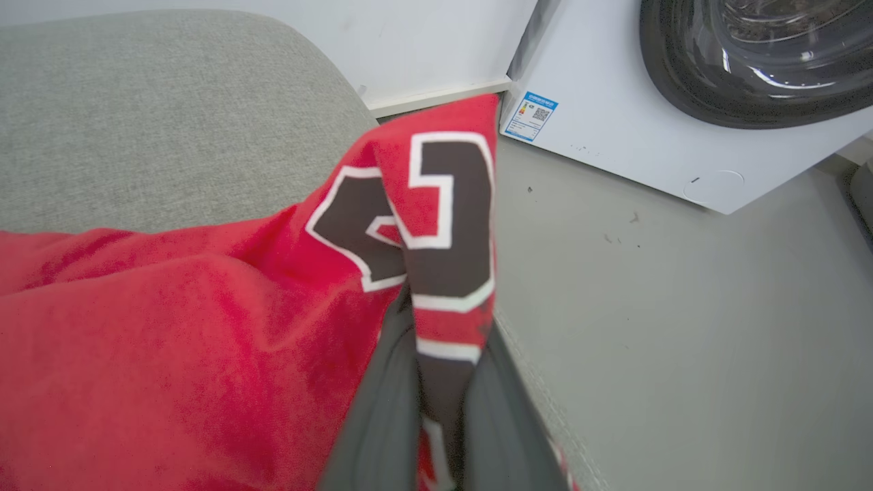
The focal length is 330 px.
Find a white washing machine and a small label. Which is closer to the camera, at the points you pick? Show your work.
White washing machine: pixel (698, 94), depth ≈ 59.9 cm
Small label: pixel (535, 110), depth ≈ 72.5 cm
Depths: 59.9 < 72.5
Closer to the camera: white washing machine
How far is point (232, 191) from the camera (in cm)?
16.4
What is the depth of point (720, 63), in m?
0.534
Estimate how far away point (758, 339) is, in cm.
63.2
